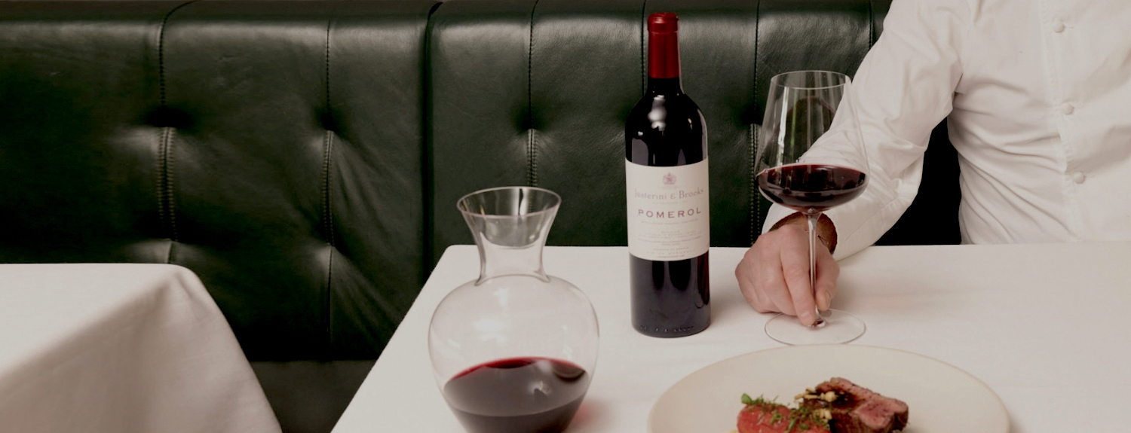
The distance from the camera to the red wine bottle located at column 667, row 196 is 1.32 metres.
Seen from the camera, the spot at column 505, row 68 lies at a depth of 2.14 metres.
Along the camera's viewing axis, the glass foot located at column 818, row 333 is 1.40 metres out.
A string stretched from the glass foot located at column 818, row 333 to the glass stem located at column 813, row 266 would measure 0.07 metres.
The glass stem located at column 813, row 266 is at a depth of 1.43 metres.
